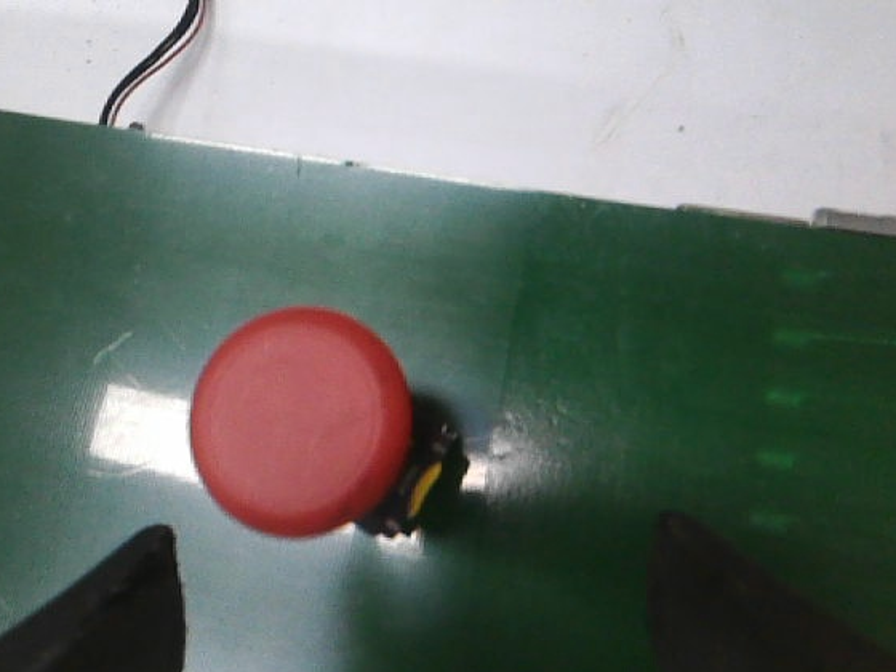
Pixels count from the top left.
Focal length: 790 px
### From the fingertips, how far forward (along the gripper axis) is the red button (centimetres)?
2.3cm forward.

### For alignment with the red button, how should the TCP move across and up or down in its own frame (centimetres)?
Jog 2.2cm to the left and 1.9cm up.

